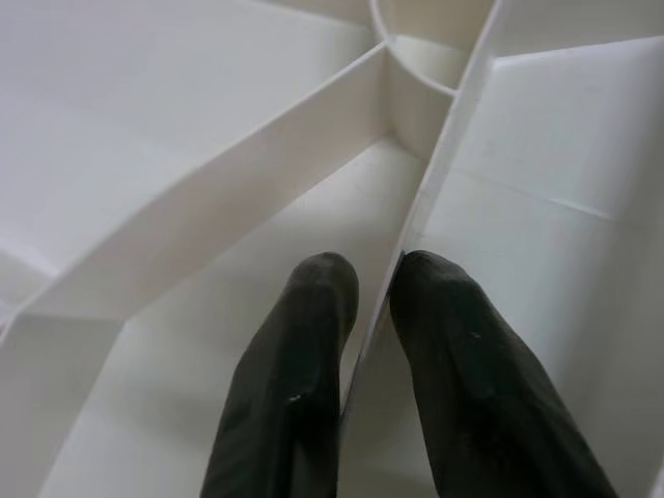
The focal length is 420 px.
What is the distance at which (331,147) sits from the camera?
0.126 meters

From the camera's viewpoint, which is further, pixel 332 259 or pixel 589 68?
pixel 589 68

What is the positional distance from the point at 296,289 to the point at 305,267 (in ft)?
0.039

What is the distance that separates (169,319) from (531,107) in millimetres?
126

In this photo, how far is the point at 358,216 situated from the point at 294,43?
0.213ft

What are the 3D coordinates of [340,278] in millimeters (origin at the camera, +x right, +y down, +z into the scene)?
(1, 6, 79)

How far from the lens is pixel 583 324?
111 mm

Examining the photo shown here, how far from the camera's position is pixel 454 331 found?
65mm

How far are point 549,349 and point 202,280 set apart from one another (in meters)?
0.100

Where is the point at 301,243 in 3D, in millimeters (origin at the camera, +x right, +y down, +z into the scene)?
(-11, -1, 128)

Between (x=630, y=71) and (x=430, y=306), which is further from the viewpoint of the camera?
(x=630, y=71)

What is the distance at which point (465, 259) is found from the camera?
4.32 inches

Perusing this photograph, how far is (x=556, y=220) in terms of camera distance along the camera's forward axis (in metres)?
0.114

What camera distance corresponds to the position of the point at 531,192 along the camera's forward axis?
11.6cm

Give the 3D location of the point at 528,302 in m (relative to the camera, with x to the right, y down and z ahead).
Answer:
(0.050, 0.014, 0.107)

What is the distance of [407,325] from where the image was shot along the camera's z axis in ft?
0.279

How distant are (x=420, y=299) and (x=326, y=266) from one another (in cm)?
1.9

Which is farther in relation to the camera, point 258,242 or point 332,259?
point 258,242

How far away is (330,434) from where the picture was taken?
63 mm

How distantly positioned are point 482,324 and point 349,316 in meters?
0.026

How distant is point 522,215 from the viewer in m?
0.115
